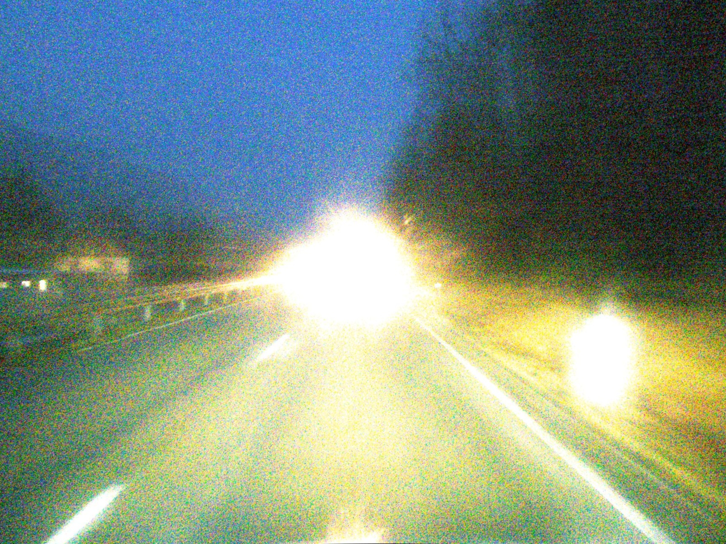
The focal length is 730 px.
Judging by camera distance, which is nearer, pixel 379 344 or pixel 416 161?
pixel 379 344

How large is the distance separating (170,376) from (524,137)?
17.6m

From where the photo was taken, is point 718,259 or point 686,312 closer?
point 686,312

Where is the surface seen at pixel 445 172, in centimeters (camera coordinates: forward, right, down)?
(4313, 488, -557)

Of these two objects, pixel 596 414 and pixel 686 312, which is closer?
pixel 596 414

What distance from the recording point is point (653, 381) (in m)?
8.57

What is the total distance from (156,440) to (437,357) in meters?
6.64

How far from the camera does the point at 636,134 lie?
17.4 meters

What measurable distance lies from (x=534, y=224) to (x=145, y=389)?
2315 centimetres

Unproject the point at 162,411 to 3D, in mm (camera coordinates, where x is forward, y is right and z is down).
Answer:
(7870, -2139, 1418)

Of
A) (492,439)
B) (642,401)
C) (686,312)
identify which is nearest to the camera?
(492,439)

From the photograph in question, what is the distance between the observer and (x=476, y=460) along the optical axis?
6.03m

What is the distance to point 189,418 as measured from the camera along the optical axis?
7507mm

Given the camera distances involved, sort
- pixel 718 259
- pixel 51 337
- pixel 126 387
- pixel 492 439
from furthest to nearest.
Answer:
pixel 51 337 > pixel 718 259 > pixel 126 387 > pixel 492 439

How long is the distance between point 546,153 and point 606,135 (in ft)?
17.3

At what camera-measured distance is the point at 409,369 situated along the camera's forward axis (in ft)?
36.5

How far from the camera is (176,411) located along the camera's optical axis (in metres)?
7.80

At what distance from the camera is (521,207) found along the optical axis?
32552 mm

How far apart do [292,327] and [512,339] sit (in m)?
5.97

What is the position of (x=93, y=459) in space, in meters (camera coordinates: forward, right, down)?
(5.79, -2.11, 1.40)

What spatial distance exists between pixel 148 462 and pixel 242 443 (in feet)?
2.86

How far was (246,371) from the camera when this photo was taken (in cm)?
1053

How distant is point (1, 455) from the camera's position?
6070mm
